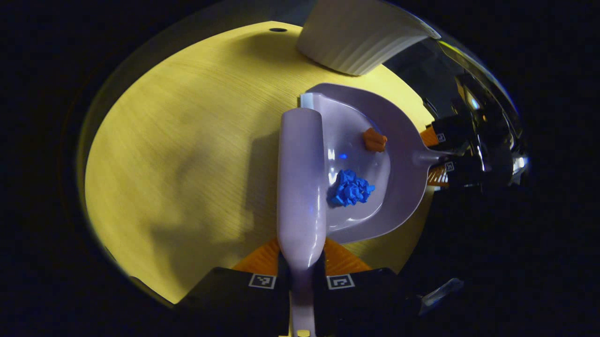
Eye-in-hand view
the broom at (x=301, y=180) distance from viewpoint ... 10.8 cm
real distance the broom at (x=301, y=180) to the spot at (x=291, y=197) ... 1.6 cm
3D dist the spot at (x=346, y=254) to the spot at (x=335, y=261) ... 1.5 cm
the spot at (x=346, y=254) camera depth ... 9.7 cm
